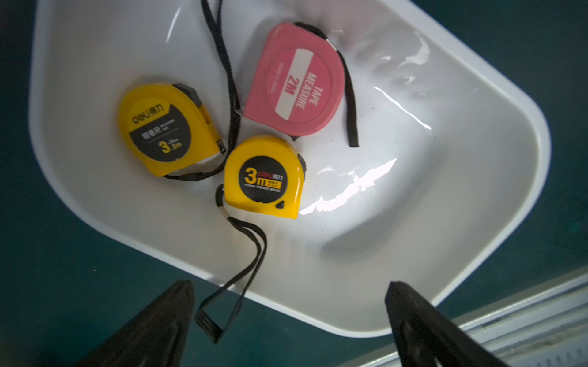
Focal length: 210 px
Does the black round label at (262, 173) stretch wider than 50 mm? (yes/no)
no

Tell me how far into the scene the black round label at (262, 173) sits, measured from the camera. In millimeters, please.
around 142 mm

